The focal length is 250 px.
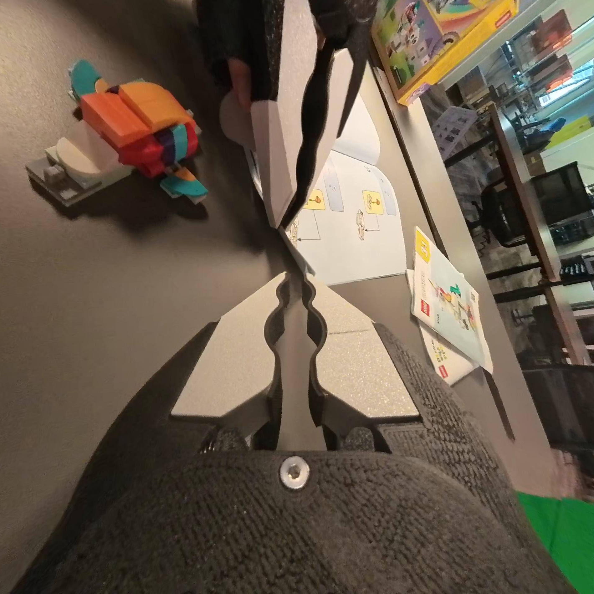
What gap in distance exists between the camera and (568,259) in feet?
15.887

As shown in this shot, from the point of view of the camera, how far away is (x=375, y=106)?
32.8 cm

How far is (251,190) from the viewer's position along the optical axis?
165mm

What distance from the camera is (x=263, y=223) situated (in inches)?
6.52

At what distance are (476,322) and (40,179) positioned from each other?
438 mm

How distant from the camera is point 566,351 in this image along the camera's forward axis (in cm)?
159.9

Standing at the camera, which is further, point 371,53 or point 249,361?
point 371,53

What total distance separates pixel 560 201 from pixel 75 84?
329.3 centimetres

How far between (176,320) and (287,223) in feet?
0.286

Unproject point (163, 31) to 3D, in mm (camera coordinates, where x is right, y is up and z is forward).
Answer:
(-81, 160, 153)

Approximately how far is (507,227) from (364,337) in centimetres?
291.3

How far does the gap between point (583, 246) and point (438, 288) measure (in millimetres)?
6945

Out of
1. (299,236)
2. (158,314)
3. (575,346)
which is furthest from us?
(575,346)

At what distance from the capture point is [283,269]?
166 millimetres

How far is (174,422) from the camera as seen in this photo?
64 mm

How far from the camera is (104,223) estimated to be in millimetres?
110

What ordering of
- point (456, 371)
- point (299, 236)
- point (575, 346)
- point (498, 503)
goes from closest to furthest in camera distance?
point (498, 503), point (299, 236), point (456, 371), point (575, 346)

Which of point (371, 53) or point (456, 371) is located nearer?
point (456, 371)

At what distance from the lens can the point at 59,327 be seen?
0.304ft

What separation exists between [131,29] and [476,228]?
316.2 cm

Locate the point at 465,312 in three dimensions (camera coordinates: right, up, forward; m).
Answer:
(0.227, -0.021, 0.338)

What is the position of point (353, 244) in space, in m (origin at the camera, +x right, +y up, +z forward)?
(0.047, 0.044, 0.213)

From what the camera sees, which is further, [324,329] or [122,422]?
[324,329]
